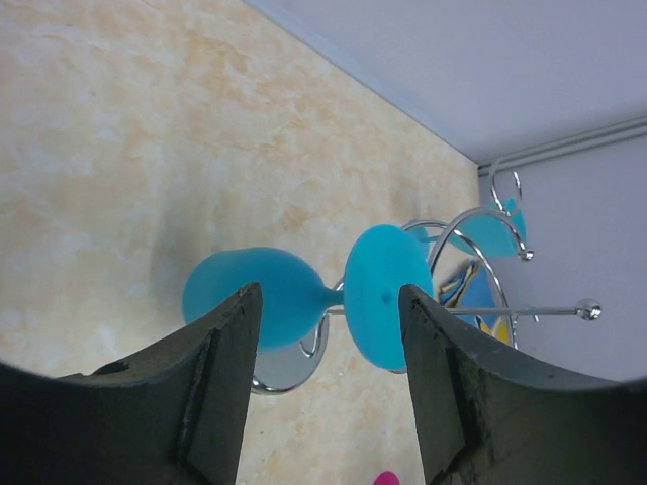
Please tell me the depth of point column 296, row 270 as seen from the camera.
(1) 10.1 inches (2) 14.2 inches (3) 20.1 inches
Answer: (1) 10.1 inches
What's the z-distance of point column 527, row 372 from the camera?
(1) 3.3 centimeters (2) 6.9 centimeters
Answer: (2) 6.9 centimeters
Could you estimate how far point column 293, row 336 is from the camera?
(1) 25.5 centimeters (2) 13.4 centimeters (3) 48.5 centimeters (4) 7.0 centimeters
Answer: (1) 25.5 centimeters
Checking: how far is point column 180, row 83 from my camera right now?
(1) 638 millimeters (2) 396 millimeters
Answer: (2) 396 millimeters
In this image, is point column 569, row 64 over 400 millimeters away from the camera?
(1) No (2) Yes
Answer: (2) Yes
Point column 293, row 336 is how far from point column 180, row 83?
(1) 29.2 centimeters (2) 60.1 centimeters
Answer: (1) 29.2 centimeters
